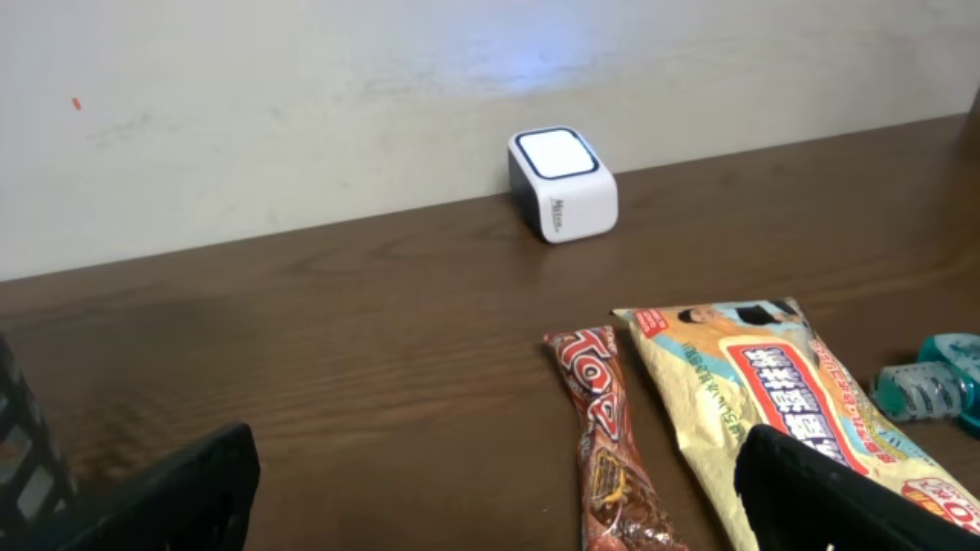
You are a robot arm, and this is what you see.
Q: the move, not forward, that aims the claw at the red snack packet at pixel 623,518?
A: right 63 millimeters, down 135 millimeters
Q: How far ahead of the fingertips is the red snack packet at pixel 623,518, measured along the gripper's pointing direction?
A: ~90 millimeters
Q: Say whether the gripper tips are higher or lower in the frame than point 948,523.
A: higher
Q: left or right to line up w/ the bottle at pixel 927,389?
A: right
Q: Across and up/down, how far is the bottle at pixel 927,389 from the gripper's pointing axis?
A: right 252 millimeters, down 113 millimeters
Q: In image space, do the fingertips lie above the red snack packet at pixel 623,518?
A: yes
